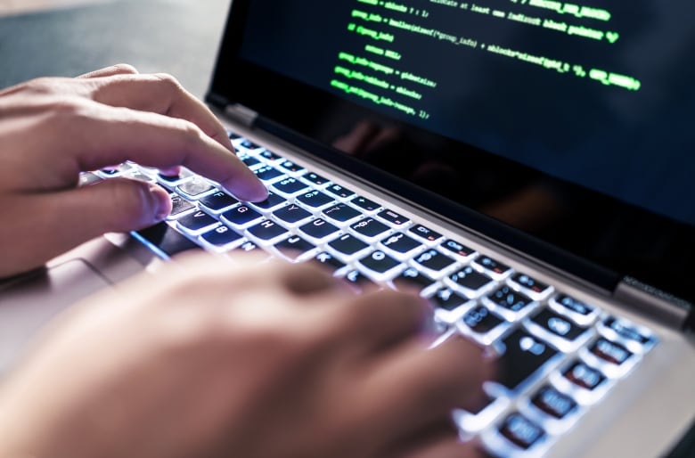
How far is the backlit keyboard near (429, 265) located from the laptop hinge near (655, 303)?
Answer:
My estimate is 8.2 centimeters.
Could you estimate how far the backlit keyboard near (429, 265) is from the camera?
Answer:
29.4 centimeters.
